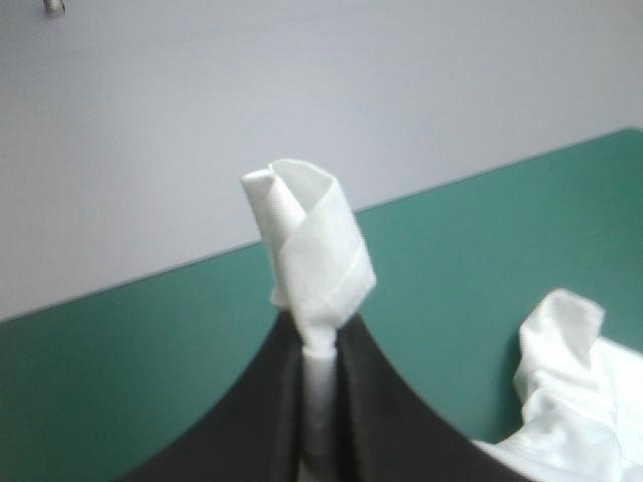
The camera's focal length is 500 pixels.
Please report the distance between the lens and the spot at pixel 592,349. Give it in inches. 19.6 inches
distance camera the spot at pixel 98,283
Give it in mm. 517 millimeters
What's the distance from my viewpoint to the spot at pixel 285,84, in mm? 750 millimeters
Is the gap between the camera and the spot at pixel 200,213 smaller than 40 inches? yes
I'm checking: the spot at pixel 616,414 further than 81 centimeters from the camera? no
